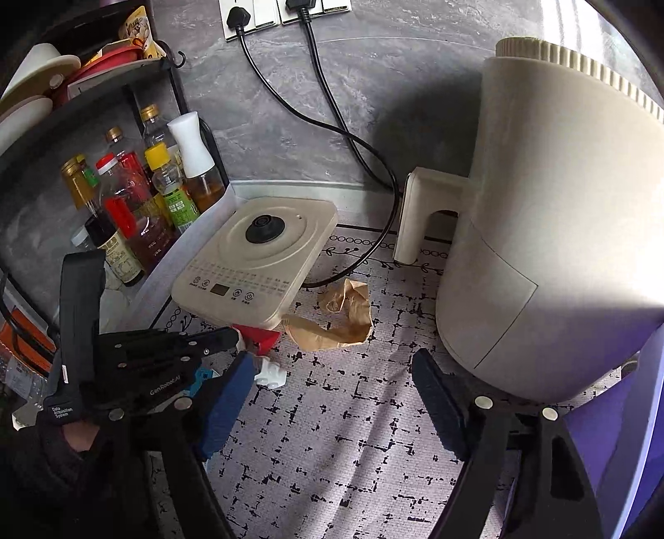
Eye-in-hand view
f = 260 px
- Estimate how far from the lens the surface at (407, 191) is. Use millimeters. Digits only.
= 209
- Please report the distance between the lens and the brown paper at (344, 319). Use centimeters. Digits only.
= 26.5
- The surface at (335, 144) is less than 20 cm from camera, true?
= no
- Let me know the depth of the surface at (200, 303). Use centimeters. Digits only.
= 26.8
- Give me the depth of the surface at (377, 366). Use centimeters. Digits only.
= 22.9
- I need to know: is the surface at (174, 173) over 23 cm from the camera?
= yes
